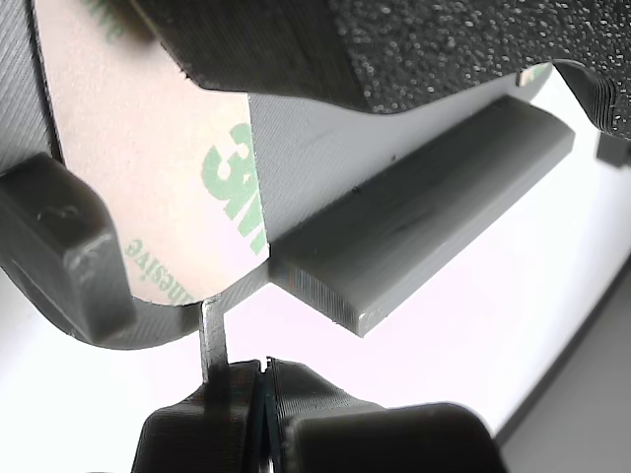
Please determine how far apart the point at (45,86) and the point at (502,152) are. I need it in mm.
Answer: 106 mm
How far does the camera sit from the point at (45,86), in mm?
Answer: 71 mm
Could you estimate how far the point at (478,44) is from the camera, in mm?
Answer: 63 mm
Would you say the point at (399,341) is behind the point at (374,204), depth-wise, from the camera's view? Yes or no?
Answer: Yes
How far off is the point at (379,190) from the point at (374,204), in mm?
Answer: 5 mm
